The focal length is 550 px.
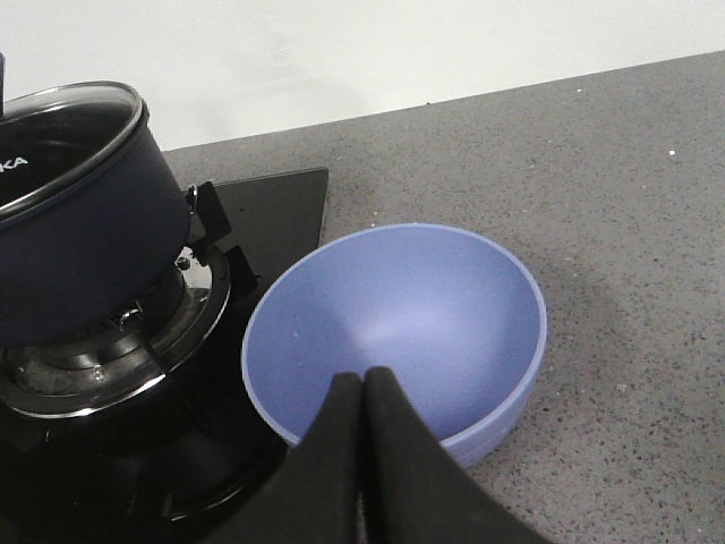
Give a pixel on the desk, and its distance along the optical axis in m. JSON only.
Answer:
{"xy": [634, 204], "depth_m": 0.411}

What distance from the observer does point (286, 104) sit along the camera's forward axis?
600 millimetres

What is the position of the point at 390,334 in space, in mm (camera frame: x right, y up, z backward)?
(15, -47, -349)

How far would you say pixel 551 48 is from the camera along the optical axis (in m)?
0.56

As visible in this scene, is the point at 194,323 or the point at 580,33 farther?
the point at 580,33

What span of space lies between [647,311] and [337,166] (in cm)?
31.0

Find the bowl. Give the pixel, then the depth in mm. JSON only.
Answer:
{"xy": [397, 329], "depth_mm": 351}

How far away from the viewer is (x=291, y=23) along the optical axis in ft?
1.78

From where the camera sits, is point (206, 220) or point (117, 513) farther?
point (206, 220)

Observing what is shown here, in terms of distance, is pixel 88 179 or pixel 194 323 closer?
pixel 88 179

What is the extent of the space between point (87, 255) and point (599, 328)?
0.30 m

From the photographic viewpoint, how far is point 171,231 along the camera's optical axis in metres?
0.35

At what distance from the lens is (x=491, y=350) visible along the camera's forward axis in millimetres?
322

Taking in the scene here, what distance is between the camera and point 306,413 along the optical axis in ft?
0.95

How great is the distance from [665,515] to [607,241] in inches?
7.46

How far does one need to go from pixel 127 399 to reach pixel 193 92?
0.36 m

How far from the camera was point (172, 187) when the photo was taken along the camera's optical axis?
1.188 ft

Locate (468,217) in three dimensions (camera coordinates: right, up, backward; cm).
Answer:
(8.1, 3.4, -44.1)

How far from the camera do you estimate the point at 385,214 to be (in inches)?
18.39
